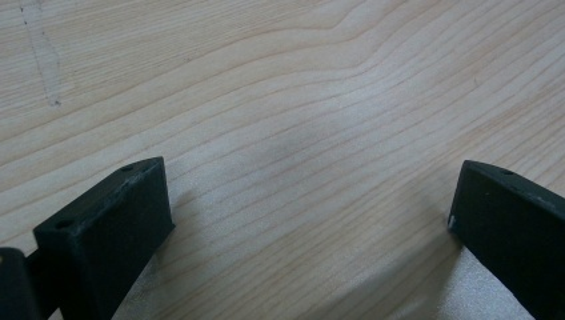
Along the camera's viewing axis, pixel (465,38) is 5 in out.
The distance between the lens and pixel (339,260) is 4 in.
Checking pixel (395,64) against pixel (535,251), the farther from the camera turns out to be pixel (395,64).
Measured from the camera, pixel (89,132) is 4 in away.
